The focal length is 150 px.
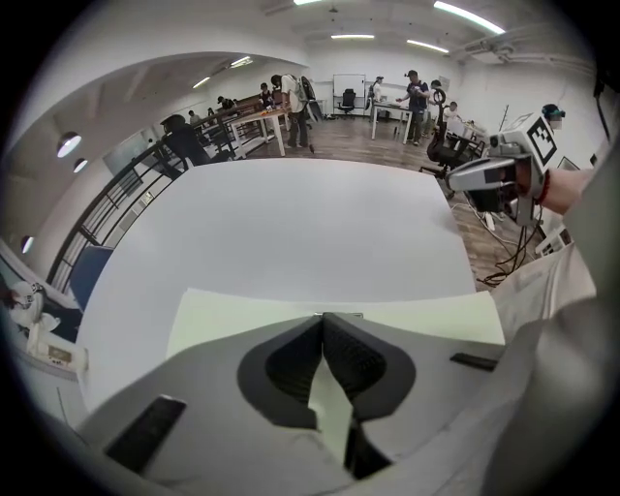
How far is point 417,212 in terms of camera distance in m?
0.247

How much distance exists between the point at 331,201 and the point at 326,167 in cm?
15.3

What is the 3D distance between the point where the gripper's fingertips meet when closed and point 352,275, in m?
0.085

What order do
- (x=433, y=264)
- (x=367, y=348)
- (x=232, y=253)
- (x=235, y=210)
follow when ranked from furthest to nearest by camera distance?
(x=235, y=210) → (x=232, y=253) → (x=433, y=264) → (x=367, y=348)

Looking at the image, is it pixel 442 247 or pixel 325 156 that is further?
pixel 325 156

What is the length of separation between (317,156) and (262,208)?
2.358 meters

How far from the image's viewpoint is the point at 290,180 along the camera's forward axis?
1.103 feet

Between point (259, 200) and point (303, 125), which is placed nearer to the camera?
point (259, 200)

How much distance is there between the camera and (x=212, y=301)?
13.3cm

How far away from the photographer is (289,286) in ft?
0.598

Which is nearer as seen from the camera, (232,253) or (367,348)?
(367,348)

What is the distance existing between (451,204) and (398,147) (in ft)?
6.098

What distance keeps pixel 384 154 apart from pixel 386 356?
304.6cm

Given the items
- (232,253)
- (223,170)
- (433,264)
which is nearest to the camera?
(433,264)

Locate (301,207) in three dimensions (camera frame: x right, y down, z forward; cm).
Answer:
(-3.1, -7.0, 27.1)

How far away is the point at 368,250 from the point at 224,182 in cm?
43.3

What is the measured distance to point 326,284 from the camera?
0.181 m

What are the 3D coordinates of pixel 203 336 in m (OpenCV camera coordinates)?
(-0.108, 0.087, 0.105)

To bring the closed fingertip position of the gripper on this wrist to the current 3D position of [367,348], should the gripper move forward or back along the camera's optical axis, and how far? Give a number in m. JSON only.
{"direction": "back", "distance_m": 0.047}

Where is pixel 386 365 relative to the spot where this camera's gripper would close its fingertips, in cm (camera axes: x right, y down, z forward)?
(2.4, 0.4, -5.6)

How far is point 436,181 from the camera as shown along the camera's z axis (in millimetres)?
313

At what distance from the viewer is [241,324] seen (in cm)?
11.2

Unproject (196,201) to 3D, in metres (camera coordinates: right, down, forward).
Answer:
(-0.340, -0.122, 0.331)

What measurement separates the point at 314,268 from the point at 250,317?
10.2cm

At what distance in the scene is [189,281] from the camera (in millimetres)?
191

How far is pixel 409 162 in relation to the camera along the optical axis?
84.16 inches

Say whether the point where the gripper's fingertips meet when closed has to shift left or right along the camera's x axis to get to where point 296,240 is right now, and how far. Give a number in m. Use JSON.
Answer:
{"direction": "left", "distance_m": 0.041}
